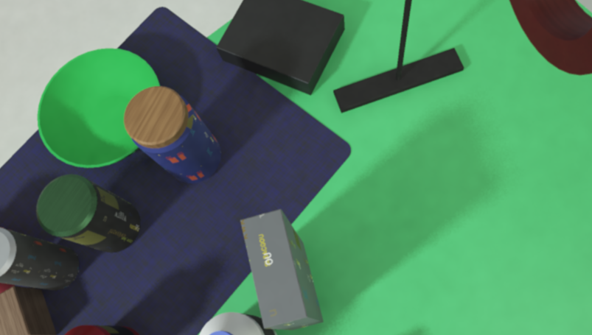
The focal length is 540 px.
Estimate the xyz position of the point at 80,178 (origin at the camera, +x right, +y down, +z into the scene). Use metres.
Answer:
(-0.223, 0.011, 0.560)

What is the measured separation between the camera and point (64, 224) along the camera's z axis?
54.6 centimetres

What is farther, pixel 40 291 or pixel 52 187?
pixel 40 291

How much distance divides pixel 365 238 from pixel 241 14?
324mm

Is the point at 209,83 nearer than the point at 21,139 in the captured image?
Yes

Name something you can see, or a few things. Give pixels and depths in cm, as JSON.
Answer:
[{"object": "jar", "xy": [172, 134], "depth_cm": 53.9}, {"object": "box", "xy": [280, 272], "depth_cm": 44.5}, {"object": "can", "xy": [87, 214], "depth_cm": 54.6}]

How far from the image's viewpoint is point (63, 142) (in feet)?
2.246

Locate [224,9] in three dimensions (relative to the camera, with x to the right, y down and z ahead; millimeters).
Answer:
(-220, -488, 1663)

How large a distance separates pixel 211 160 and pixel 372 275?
230 mm

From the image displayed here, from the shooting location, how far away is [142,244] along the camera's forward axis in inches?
25.89

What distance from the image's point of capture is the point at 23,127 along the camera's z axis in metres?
1.625

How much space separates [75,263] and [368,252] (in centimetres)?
34.8

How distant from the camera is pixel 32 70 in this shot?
168.2cm

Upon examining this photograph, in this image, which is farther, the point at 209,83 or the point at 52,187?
the point at 209,83

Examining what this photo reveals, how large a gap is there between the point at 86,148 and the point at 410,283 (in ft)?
1.426

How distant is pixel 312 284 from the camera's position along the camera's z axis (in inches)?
23.19

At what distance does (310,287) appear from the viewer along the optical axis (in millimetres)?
545

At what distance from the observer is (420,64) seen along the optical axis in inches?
26.44
